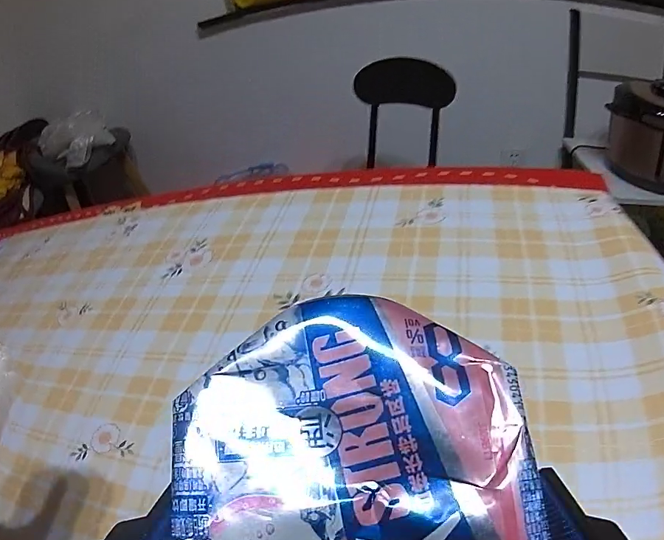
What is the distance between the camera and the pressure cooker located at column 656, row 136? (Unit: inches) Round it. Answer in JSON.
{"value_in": 34}

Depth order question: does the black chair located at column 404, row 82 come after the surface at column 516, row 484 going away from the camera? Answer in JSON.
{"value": true}

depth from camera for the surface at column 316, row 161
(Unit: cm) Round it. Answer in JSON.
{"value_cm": 141}

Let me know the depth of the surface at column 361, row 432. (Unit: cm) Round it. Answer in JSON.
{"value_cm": 9}

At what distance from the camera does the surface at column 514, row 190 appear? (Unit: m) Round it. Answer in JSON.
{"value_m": 0.49}

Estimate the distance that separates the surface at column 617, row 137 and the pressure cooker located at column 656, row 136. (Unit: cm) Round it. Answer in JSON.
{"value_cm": 13}

